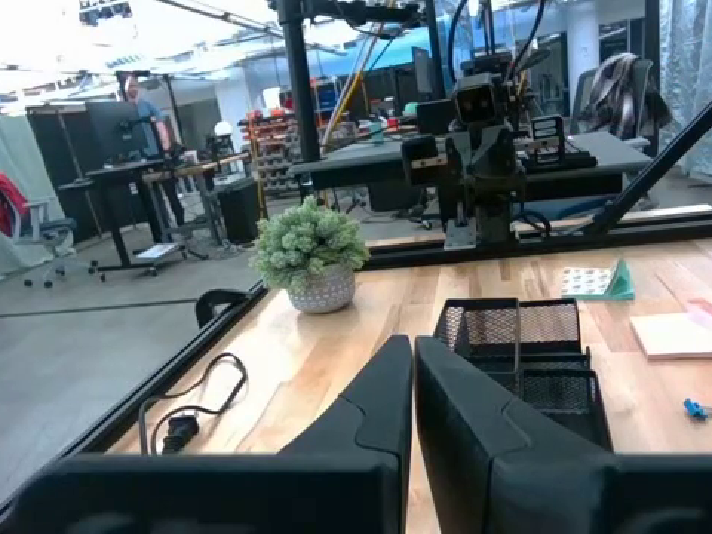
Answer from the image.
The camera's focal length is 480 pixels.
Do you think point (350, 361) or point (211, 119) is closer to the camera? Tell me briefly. Point (350, 361) is the nearer one.
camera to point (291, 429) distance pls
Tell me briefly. Approximately 433 mm.
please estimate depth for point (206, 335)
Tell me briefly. I'd say 634 mm.
